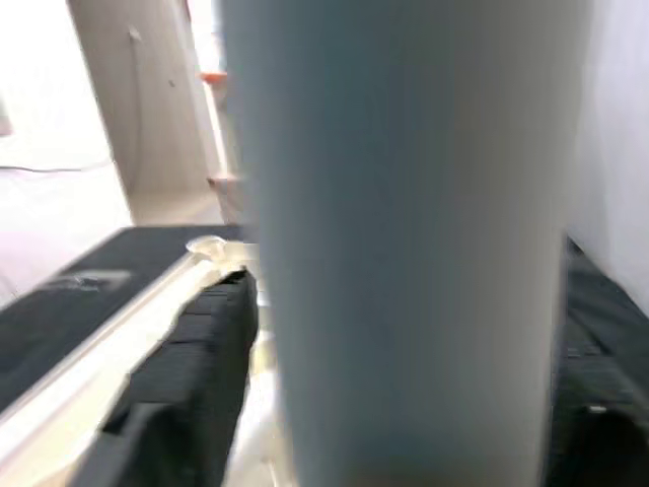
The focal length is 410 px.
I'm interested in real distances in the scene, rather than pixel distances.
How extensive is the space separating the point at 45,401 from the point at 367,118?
0.402 meters

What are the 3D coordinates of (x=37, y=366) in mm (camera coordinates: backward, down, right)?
(-425, 136, -300)

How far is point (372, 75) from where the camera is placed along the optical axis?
0.045 m

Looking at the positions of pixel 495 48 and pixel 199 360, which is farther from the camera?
pixel 199 360

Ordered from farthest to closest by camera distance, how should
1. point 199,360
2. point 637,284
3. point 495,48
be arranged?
1. point 637,284
2. point 199,360
3. point 495,48

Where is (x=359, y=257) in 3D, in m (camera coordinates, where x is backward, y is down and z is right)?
(-0.052, 0.003, 0.004)

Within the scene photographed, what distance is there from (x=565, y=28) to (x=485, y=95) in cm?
1.4

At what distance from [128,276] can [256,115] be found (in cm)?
64.7

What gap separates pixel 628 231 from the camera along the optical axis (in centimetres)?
43.0

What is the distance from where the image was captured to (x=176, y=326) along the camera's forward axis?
7.7cm

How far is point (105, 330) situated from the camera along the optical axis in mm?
419

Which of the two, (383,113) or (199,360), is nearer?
(383,113)

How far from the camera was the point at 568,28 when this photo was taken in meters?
0.048

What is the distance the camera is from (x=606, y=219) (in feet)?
1.535

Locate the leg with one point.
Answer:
(407,245)

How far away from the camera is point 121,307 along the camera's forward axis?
530 mm

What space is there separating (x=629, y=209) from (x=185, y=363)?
0.501 meters

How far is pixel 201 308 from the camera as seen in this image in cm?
8.3
